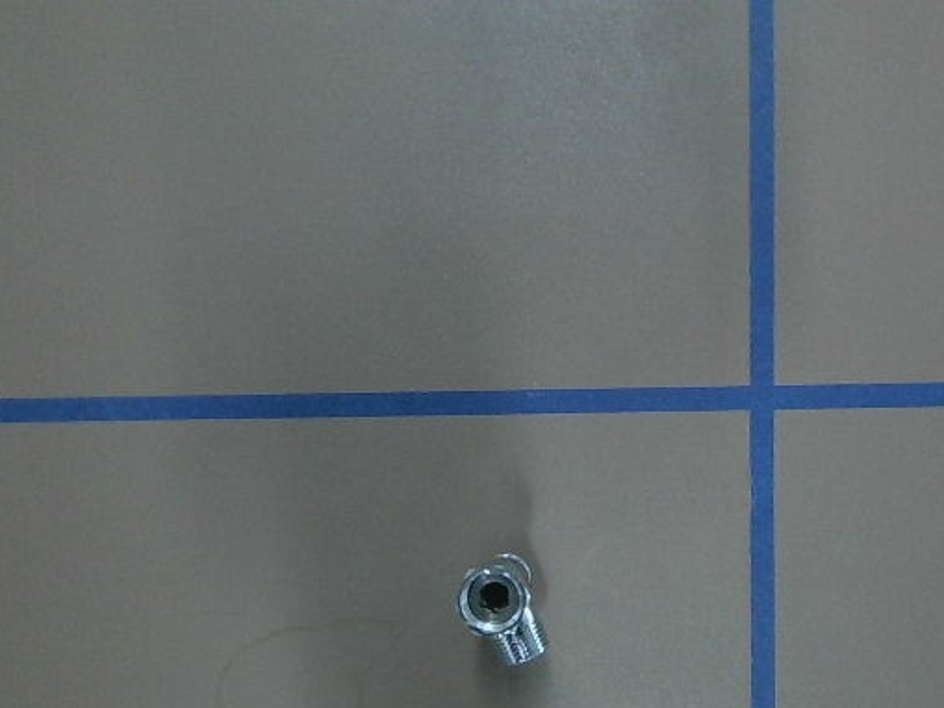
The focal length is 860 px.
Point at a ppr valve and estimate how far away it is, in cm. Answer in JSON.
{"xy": [496, 592], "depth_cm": 31.9}
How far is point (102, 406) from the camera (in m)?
0.356
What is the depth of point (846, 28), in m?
0.347
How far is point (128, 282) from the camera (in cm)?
35.4
